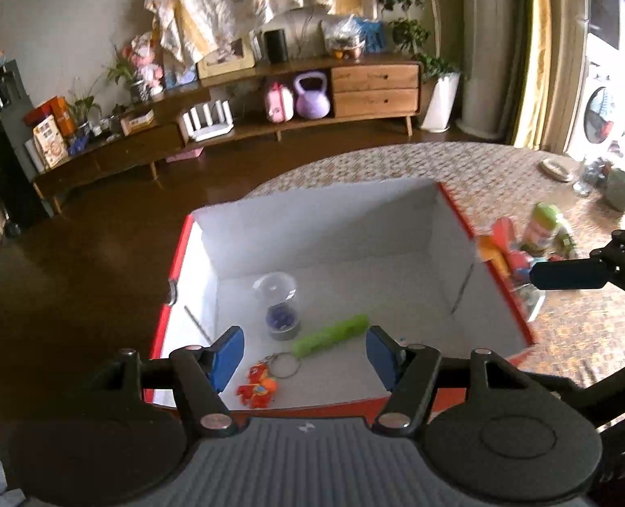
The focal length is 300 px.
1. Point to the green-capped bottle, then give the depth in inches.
column 546, row 229, 12 inches
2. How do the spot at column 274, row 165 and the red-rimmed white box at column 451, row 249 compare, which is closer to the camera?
the red-rimmed white box at column 451, row 249
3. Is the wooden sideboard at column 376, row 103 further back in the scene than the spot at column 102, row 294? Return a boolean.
true
